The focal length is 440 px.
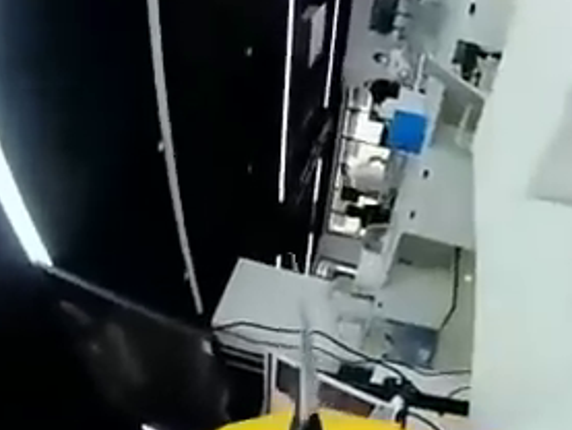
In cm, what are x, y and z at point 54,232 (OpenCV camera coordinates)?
(-148.7, 10.8, 251.3)

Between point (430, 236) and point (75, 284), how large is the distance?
284.4 centimetres

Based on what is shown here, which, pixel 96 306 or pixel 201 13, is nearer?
pixel 96 306

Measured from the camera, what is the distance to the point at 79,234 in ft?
9.00

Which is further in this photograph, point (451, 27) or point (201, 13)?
point (201, 13)

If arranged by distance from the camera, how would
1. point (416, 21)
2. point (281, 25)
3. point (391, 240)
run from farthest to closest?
point (281, 25), point (416, 21), point (391, 240)

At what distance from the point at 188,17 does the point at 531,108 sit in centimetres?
300.8

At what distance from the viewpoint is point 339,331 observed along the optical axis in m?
4.38

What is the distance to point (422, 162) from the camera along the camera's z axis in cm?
278.8

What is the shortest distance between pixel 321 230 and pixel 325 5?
3015 mm

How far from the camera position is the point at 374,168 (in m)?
4.78

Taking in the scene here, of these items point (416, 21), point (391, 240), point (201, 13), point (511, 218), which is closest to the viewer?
point (511, 218)

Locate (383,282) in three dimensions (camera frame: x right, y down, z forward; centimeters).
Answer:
(88.2, 61.3, 386.6)

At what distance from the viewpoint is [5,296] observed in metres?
2.06

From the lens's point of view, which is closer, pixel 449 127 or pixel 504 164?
pixel 504 164

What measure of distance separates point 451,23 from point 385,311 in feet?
8.38

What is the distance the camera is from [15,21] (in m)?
1.74

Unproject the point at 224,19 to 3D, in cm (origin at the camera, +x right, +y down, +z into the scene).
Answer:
(-56.2, -172.6, 355.3)

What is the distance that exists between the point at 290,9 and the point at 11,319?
13.616 feet

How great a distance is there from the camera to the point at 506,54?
95.7 centimetres

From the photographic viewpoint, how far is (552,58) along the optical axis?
0.62m

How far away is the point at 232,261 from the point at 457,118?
3.39 m

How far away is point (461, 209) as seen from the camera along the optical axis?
2864 mm
